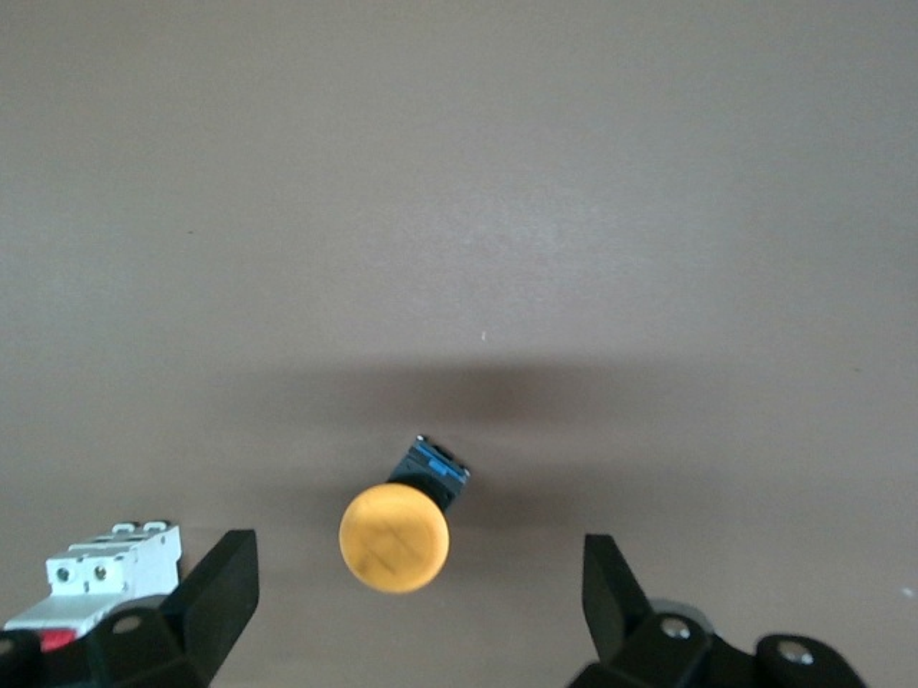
Rotate the picture so its left edge becomes the top. Is the breaker at pixel (102, 566) now above or below the yellow cap at pixel (395, 536)?
A. below B. above
-> B. above
Does moving the yellow cap at pixel (395, 536) leftward, as the camera sees it, eat into the gap between it and the breaker at pixel (102, 566)?
A. no B. yes
-> B. yes
